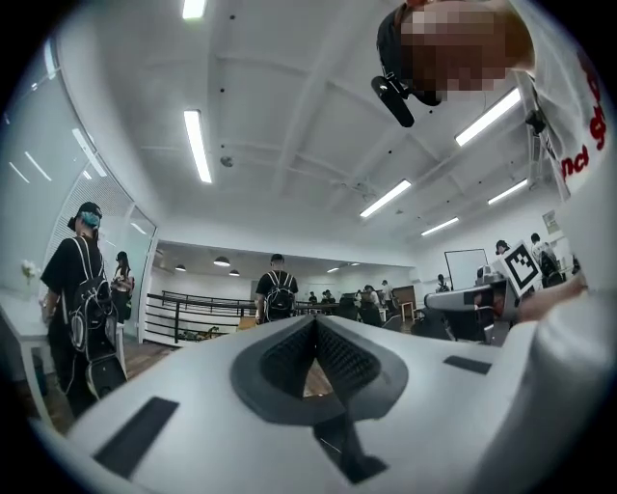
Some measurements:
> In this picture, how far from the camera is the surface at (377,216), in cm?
415.3 centimetres.
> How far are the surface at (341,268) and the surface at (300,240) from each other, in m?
2.324 metres.
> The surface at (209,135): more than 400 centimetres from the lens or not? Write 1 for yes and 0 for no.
0
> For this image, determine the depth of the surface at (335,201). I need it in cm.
378.3 centimetres.
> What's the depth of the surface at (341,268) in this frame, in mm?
5167 millimetres.
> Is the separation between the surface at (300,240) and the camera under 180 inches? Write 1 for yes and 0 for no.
1
